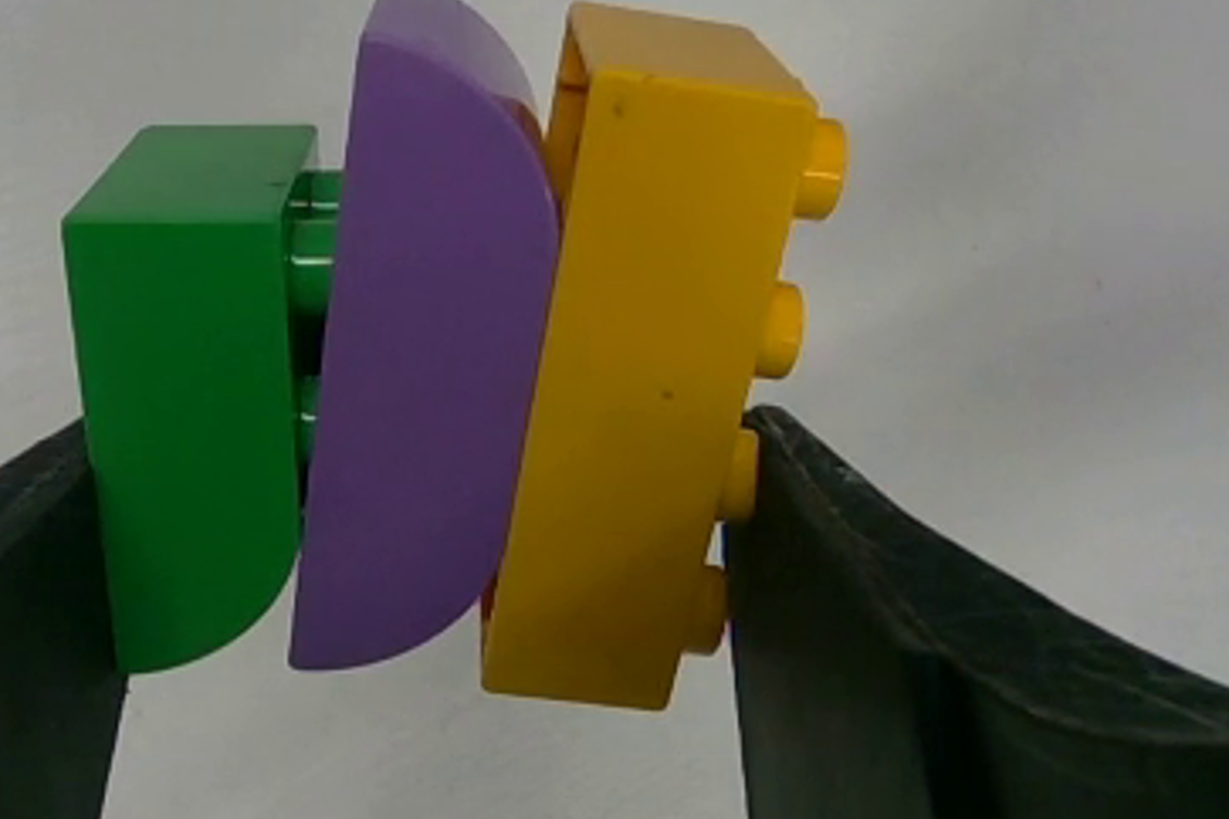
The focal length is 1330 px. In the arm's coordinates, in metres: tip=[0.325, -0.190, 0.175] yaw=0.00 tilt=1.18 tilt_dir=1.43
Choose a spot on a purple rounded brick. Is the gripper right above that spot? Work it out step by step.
Purple rounded brick: at (451, 218)
Going straight down, the gripper lands at: (421, 438)
Offset right in the picture ≈ -0.011 m (measured in the arm's xy plane; from this camera angle, the point appears right of the landing spot)
Offset up in the picture ≈ 0.011 m
Picture right, in the arm's axes = (cos(yaw), sin(yaw)) = (cos(0.00), sin(0.00)) = (1.000, 0.000)
Picture up, in the arm's axes = (-sin(yaw), cos(yaw)) = (0.000, 1.000)
Move = offset right × picture right + offset up × picture up = -0.011 × (1.000, 0.000) + 0.011 × (0.000, 1.000) = (-0.011, 0.011) m
Target = tip + move = (0.325, -0.190) + (-0.011, 0.011) = (0.314, -0.179) m
Distance to move = √((-0.011)² + 0.011²) = 0.016 m
Lined up (within 0.02 m)? 0.016 < 0.02, so yes
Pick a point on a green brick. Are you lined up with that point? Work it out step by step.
Green brick: at (201, 241)
Going straight down, the gripper lands at: (421, 438)
Offset right in the picture ≈ -0.030 m
Offset up in the picture ≈ 0.009 m
Picture right, in the arm's axes = (cos(yaw), sin(yaw)) = (cos(0.00), sin(0.00)) = (1.000, 0.000)
Picture up, in the arm's axes = (-sin(yaw), cos(yaw)) = (0.000, 1.000)
Move = offset right × picture right + offset up × picture up = -0.030 × (1.000, 0.000) + 0.009 × (0.000, 1.000) = (-0.030, 0.009) m
Target = tip + move = (0.325, -0.190) + (-0.030, 0.009) = (0.295, -0.181) m
Distance to move = √((-0.030)² + 0.009²) = 0.031 m
Lined up (within 0.02 m)? 0.031 ≥ 0.02, so no
